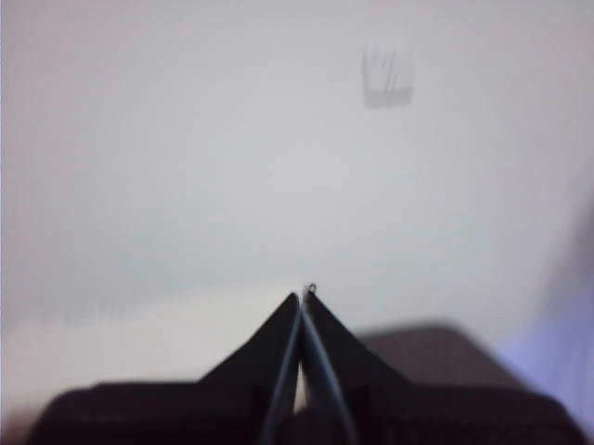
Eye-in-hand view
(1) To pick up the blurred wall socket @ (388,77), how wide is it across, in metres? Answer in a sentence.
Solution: The physical width of the blurred wall socket @ (388,77) comes out to 0.090 metres.
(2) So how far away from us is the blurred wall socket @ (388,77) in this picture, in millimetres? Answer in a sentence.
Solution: The estimated depth of the blurred wall socket @ (388,77) from the camera is 744 millimetres.
